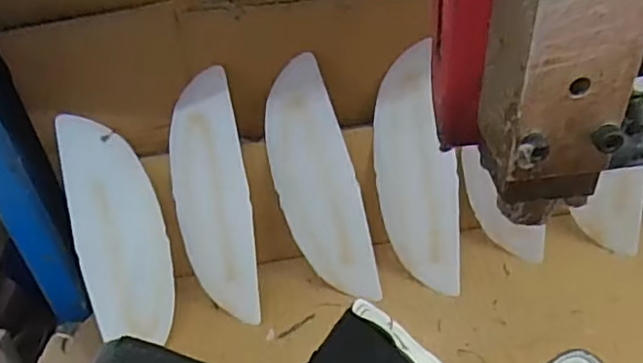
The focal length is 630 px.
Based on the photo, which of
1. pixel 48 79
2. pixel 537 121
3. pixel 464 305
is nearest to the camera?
pixel 537 121

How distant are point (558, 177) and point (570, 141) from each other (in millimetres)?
15

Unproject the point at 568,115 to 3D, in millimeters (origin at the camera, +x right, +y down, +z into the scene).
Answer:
(75, -20, 191)

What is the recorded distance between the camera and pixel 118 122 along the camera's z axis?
20.84 inches

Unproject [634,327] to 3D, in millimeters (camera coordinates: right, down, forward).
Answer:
(260, 121, 521)

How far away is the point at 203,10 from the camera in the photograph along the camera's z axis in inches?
18.85

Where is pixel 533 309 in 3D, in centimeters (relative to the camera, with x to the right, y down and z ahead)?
(18.4, 11.1, 54.4)

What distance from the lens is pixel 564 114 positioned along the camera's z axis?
19.1 centimetres

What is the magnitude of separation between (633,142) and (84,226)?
1.399ft

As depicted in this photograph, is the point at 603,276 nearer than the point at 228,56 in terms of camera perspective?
No

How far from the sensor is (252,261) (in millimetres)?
541

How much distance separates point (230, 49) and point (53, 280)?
254 millimetres

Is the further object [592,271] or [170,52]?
[592,271]

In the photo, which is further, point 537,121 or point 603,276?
point 603,276

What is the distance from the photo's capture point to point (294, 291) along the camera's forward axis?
584 mm

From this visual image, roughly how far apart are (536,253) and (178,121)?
1.124 feet

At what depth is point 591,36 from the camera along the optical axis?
0.570 ft

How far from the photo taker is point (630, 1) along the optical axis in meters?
0.168

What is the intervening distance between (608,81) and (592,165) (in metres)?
0.032

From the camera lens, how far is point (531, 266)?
57.9cm

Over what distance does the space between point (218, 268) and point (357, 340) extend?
0.240 metres

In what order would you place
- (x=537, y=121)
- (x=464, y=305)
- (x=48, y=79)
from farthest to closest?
(x=464, y=305)
(x=48, y=79)
(x=537, y=121)

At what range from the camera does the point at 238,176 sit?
52.6 centimetres
